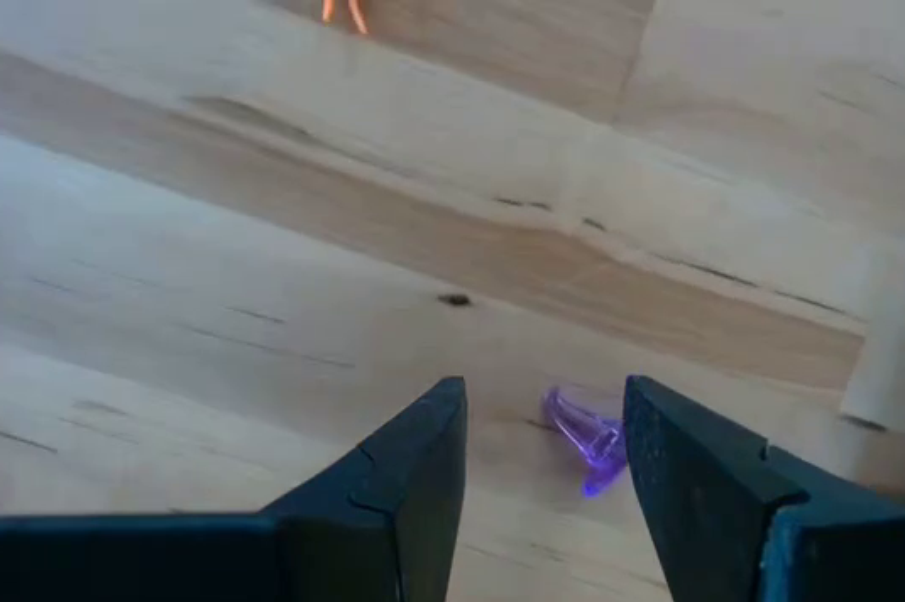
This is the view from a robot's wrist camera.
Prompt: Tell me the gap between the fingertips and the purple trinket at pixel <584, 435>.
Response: Roughly 2.6 cm.

